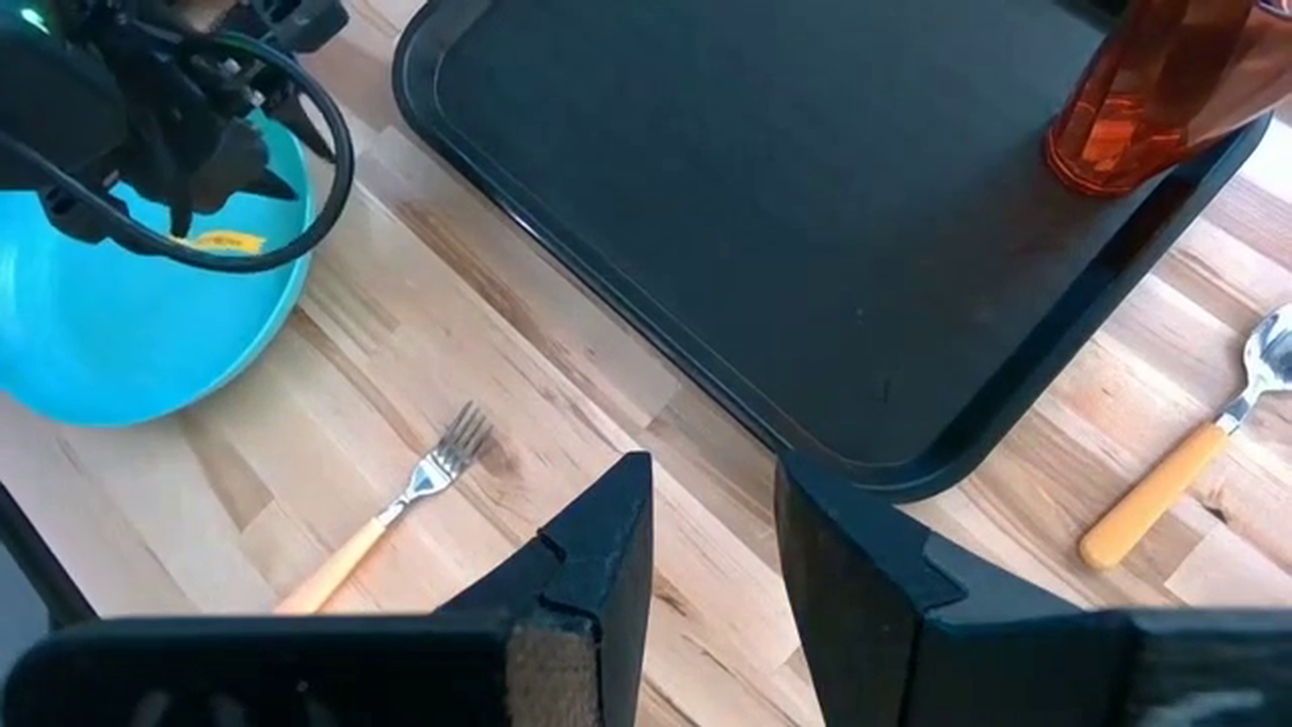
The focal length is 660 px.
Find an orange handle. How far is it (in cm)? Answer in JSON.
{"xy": [1145, 503], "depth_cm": 34.1}
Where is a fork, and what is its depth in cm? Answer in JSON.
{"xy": [437, 471], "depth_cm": 40.4}
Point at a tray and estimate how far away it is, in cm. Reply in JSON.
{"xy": [760, 154], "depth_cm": 41.3}
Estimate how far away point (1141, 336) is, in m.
0.36
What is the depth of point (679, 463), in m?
0.39
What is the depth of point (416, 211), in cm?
44.3
